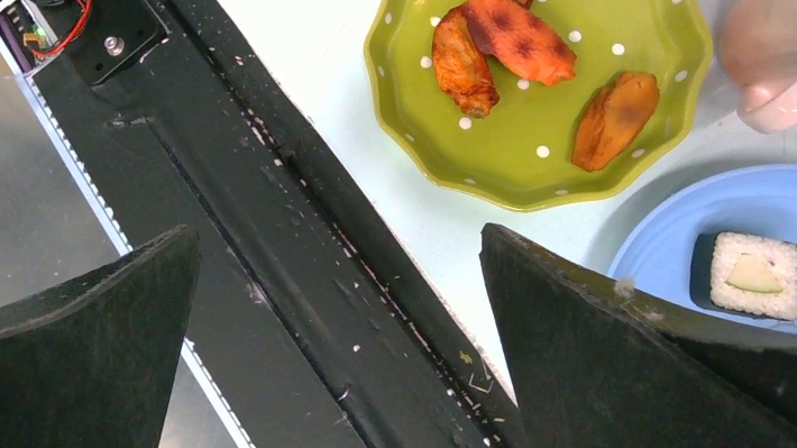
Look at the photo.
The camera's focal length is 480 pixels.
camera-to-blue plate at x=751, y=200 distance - 10.3 inches
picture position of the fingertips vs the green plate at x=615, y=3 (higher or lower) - lower
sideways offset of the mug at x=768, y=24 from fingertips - 8.5 inches right
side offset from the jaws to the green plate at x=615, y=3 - 6.7 inches right
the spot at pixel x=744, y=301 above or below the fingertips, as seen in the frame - below
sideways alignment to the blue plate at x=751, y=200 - 8.9 inches right
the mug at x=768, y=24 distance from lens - 9.5 inches
